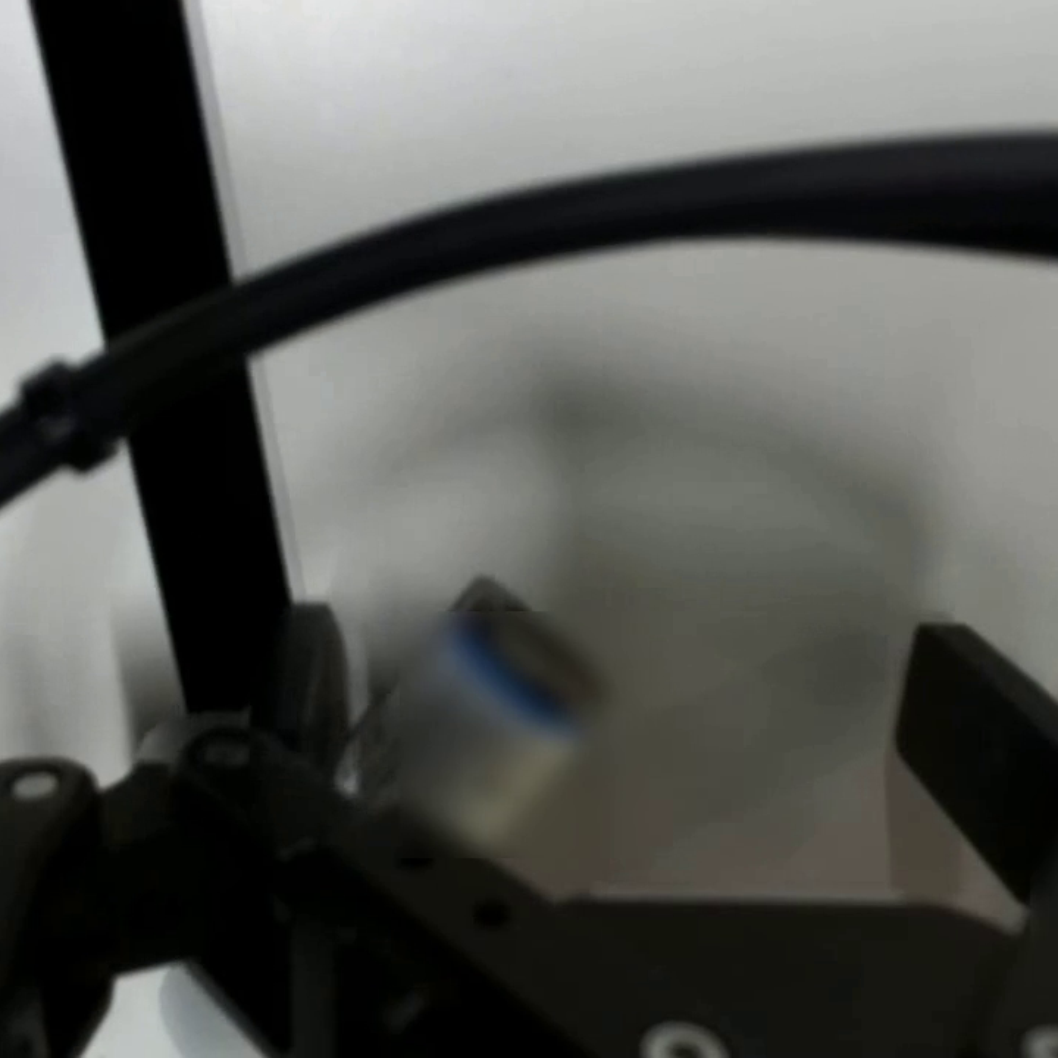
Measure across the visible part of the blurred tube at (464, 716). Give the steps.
Real size ≈ 3.1 cm
Edges: (402, 668), (555, 785)
Apparent size = √((555 − 402)² + (785 − 668)²) = 193 px
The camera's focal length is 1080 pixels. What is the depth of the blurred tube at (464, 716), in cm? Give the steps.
Depth = focal length × real size / apparent size = 1080 × 3.1 / 193 = 17.3 cm
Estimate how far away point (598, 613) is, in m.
0.162
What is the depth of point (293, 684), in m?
0.133
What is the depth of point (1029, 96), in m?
0.143
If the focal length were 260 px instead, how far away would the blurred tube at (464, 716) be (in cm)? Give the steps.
Depth = focal length × real size / apparent size = 260 × 3.1 / 193 = 4.2 cm
